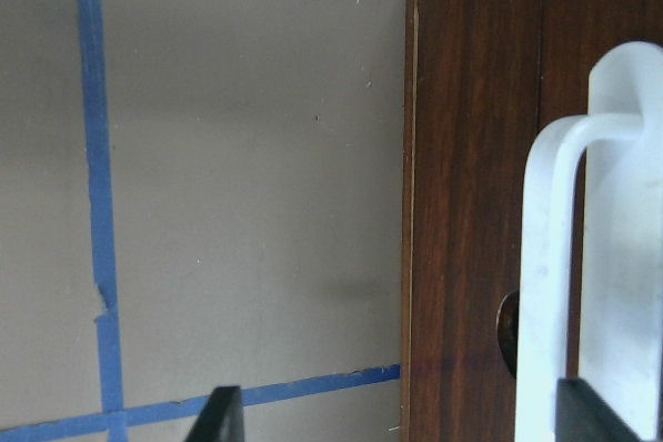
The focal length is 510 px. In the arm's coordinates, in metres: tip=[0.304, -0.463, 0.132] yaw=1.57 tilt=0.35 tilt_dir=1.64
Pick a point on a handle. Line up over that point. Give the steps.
Handle: pixel (625, 136)
Spot straight below the gripper: (297, 293)
Offset right in the image ≈ 0.057 m
Offset up in the image ≈ 0.078 m
Image right, in the arm's axes = (cos(yaw), sin(yaw)) = (cos(1.57), sin(1.57)) = (0.001, 1.000)
Image up, in the arm's axes = (-sin(yaw), cos(yaw)) = (-1.000, 0.001)
Move = offset right × image right + offset up × image up = 0.057 × (0.001, 1.000) + 0.078 × (-1.000, 0.001) = (-0.078, 0.057) m
New position = tip + move = (0.304, -0.463) + (-0.078, 0.057) = (0.226, -0.406) m
Distance to move = √((-0.078)² + 0.057²) = 0.097 m
Lined up before the move (within 0.02 m)? 0.097 ≥ 0.02, so no
